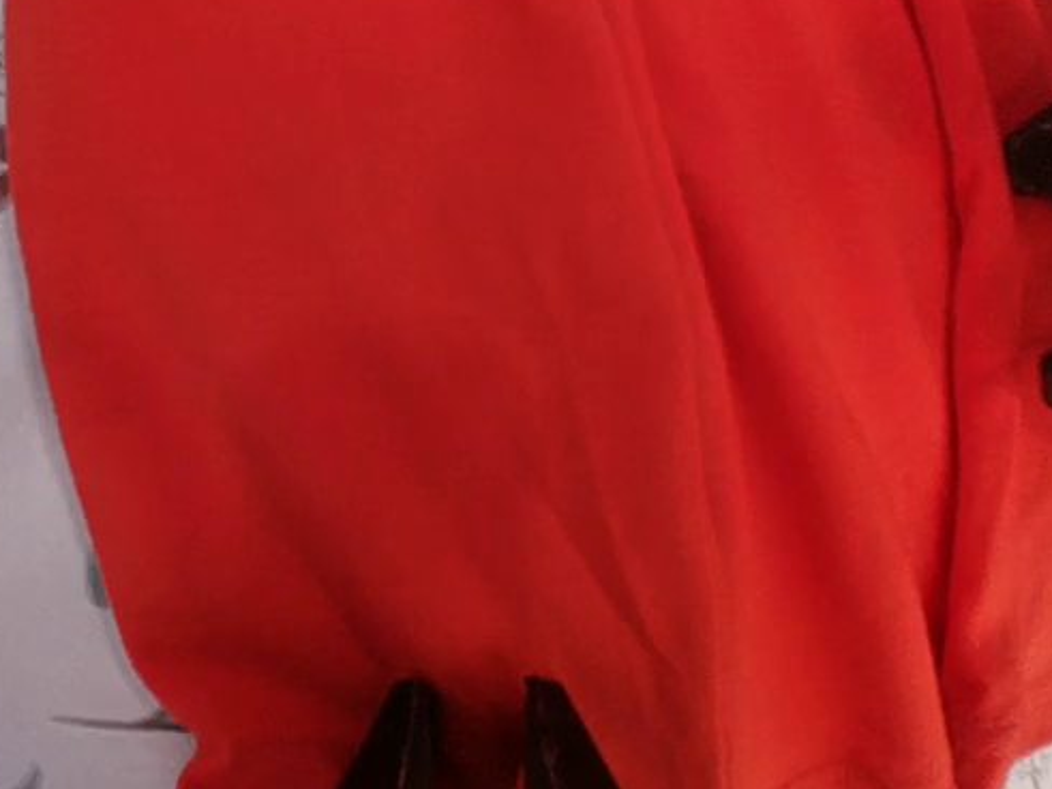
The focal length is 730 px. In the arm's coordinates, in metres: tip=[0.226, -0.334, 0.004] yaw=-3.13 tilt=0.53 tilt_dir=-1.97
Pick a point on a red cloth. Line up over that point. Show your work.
Red cloth: pixel (547, 288)
Going straight down, the gripper lands at: (478, 707)
Gap right in the picture ~ 0.009 m
Gap up in the picture ~ 0.058 m
Picture right, in the arm's axes = (cos(yaw), sin(yaw)) = (cos(-3.13), sin(-3.13)) = (-1.000, -0.012)
Picture up, in the arm's axes = (-sin(yaw), cos(yaw)) = (0.012, -1.000)
Move = gap right * picture right + gap up * picture up = 0.009 * (-1.000, -0.012) + 0.058 * (0.012, -1.000) = (-0.008, -0.058) m
Goal = tip + move = (0.226, -0.334) + (-0.008, -0.058) = (0.218, -0.392) m
Length of the move = sqrt((-0.008)**2 + (-0.058)**2) = 0.059 m
Lined up already (within 0.02 m)? 0.059 >= 0.02, so no
